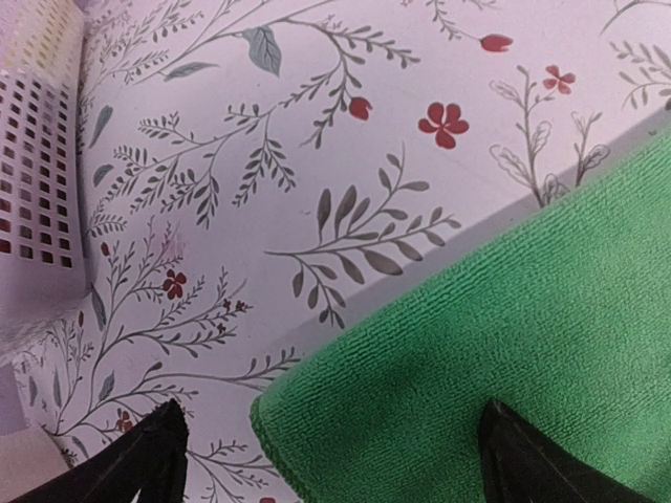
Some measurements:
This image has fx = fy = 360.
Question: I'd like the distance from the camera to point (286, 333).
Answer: It's 12.5cm away.

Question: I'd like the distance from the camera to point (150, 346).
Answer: It's 15.2cm away.

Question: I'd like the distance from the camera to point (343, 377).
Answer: It's 9.8cm away.

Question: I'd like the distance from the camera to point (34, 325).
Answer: It's 14.2cm away.

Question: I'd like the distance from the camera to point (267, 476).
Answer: It's 12.2cm away.

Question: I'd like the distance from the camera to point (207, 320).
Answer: It's 13.9cm away.

